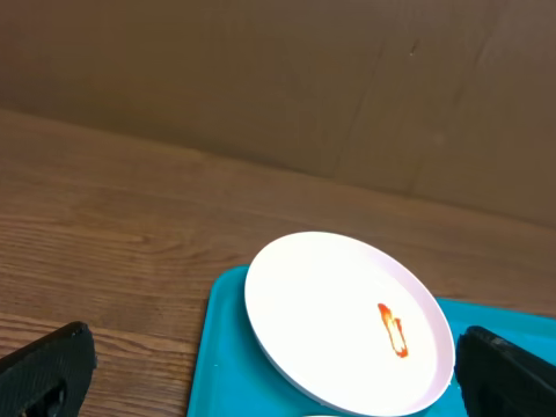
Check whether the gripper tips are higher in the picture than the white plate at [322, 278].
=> No
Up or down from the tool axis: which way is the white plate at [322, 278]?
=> Down
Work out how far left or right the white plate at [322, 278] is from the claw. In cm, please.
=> Right by 4.6 cm
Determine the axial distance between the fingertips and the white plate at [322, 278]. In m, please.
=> 0.234 m
